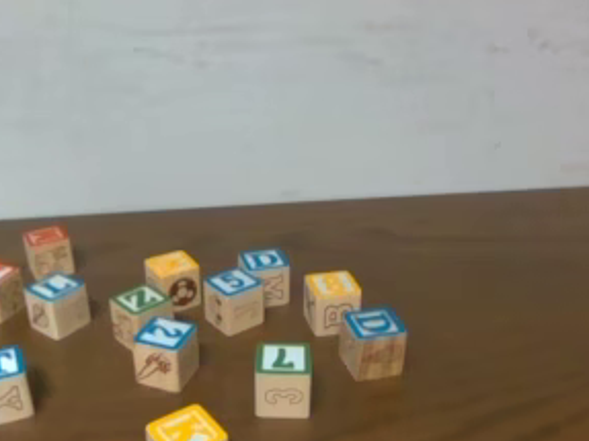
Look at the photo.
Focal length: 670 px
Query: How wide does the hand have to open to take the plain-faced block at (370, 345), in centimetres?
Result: ~3.7 cm
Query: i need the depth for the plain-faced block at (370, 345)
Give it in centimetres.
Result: ~37.8 cm
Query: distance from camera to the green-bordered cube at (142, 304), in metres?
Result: ~0.416 m
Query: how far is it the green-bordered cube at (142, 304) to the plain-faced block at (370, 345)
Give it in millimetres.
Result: ~141 mm
